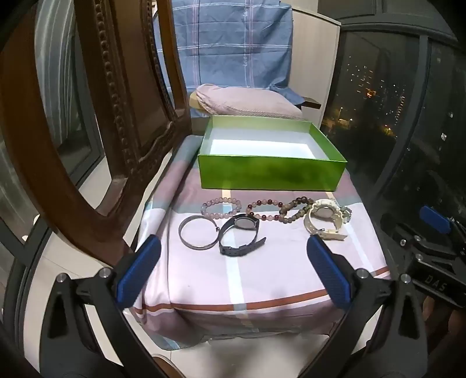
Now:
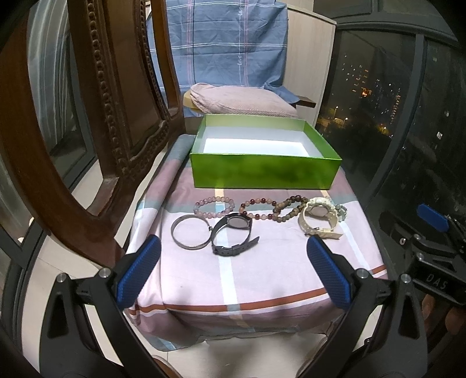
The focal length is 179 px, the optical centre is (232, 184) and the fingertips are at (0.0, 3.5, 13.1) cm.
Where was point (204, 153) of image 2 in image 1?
[211, 155]
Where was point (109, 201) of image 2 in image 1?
[118, 202]
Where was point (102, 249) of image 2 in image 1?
[110, 249]
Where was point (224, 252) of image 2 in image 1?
[232, 252]
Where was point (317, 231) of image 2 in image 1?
[323, 232]
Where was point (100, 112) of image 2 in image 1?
[110, 113]
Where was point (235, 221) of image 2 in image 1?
[242, 222]
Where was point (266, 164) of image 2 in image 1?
[272, 165]
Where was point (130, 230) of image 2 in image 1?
[137, 230]
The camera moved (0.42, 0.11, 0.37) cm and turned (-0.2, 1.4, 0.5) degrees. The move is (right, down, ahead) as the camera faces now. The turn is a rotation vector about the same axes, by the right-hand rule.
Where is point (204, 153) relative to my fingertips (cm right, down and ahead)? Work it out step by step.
Same point in image 1: (211, 155)
Lens distortion: small
Without the rotation = (211, 155) rotated by (0.2, -1.4, -0.5) degrees = (206, 154)
Parallax in x = 206 - 204 = 2 px, too small to triangulate
Depth by eye ~ 27.9 cm
Right of the camera = (x - centre x) * depth / focal length = (204 - 232) * 27.9 / 179 = -4.4 cm
Down from the camera = (y - centre y) * depth / focal length = (153 - 184) * 27.9 / 179 = -4.8 cm
Offset = (right, down, depth) - fingertips = (-4.4, -4.8, 27.9) - (0.0, 3.5, 13.1) = (-4.4, -8.3, 14.8) cm
Between the fingers? no
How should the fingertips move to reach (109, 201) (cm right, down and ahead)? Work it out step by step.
Same point in image 1: (118, 202)
Lens distortion: too large to triangulate
Depth by eye ~ 16.2 cm
Right of the camera ~ -13.6 cm
Down from the camera ~ 1.9 cm
Offset = (right, down, depth) - fingertips = (-13.6, 1.9, 16.2) - (0.0, 3.5, 13.1) = (-13.6, -1.6, 3.1) cm
Between the fingers? no
